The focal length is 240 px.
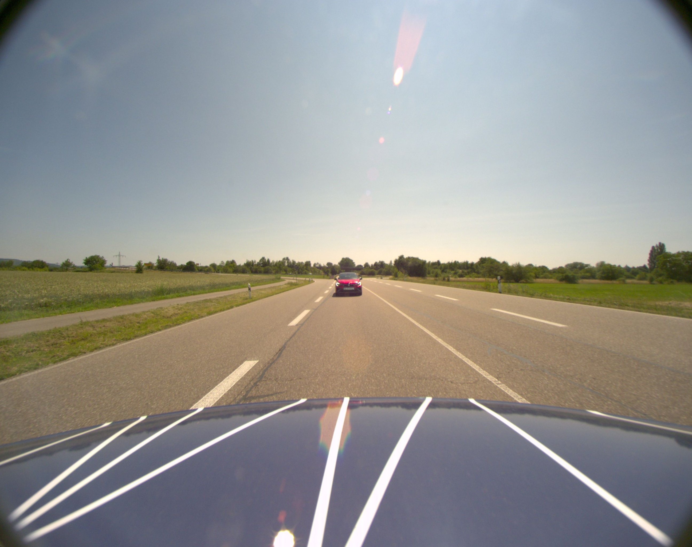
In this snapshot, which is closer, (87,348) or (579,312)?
(87,348)

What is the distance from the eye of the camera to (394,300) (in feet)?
45.0

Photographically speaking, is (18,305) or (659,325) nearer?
(659,325)

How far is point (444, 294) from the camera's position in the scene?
53.8ft

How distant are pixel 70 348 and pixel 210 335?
11.9ft

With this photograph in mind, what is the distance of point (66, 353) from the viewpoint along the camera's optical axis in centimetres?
600

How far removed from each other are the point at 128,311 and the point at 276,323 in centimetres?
897

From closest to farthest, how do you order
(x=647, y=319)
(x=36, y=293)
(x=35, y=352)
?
(x=35, y=352) < (x=647, y=319) < (x=36, y=293)

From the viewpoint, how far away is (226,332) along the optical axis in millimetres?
7212

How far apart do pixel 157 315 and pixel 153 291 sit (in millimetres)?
8409

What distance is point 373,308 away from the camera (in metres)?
11.0

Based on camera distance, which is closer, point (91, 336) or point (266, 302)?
point (91, 336)

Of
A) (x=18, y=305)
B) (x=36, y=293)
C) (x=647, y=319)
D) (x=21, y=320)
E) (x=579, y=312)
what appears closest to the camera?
(x=647, y=319)

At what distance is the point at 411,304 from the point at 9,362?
41.3ft

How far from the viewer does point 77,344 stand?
6841mm

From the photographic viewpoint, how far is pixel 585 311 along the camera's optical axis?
885cm

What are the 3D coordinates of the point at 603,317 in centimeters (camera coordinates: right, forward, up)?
(821, 778, -132)

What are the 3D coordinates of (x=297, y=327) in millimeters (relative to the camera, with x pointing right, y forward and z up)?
(-1550, 7565, -1607)

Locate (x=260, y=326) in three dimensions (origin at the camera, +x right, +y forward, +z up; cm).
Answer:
(-282, 793, -164)

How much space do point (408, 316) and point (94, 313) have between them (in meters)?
14.2

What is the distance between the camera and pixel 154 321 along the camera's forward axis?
978 cm

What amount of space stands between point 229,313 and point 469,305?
10.9 meters

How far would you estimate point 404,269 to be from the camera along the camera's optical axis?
7862 cm
